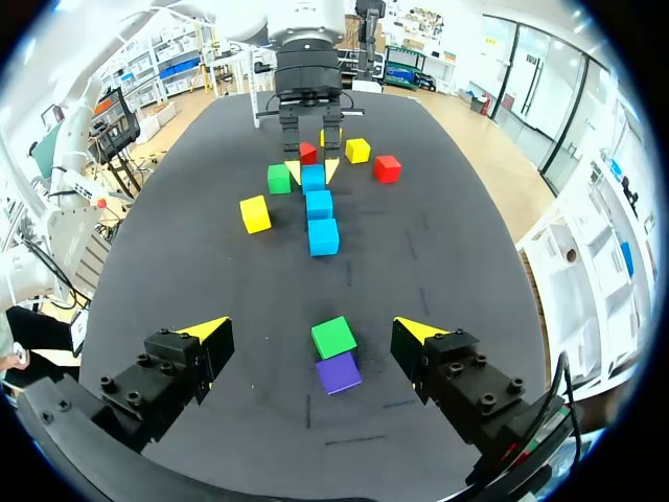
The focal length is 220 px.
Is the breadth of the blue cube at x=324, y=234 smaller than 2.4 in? Yes
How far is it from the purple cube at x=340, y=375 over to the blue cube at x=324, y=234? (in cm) 14.0 cm
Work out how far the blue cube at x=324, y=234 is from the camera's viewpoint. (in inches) 9.1 in
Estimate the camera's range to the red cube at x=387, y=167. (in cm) 30.1 cm
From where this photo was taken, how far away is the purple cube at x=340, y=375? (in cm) 15.4 cm
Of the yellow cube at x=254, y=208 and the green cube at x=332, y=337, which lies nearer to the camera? The green cube
